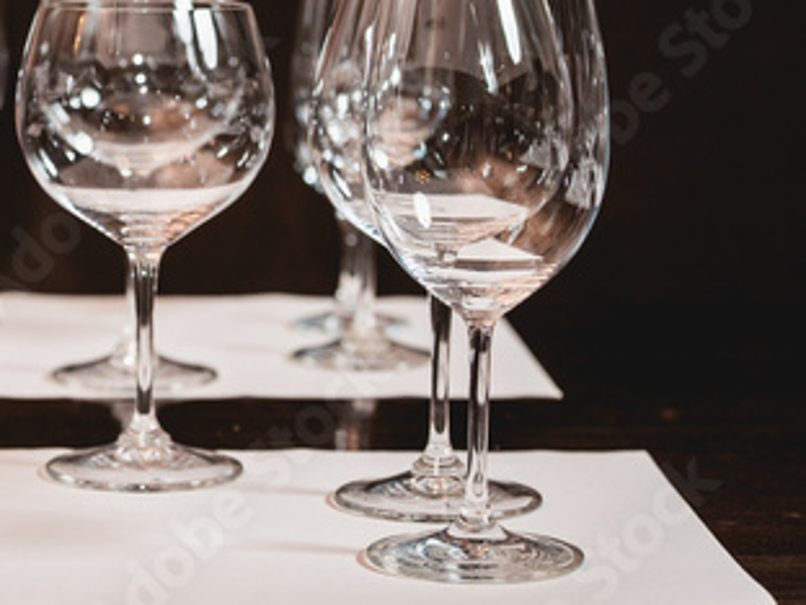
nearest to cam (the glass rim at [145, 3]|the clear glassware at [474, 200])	The clear glassware.
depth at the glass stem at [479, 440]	1057 millimetres.
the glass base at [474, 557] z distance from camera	1043 millimetres.
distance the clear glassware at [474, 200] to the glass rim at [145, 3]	206 millimetres.
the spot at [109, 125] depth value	1182 millimetres.
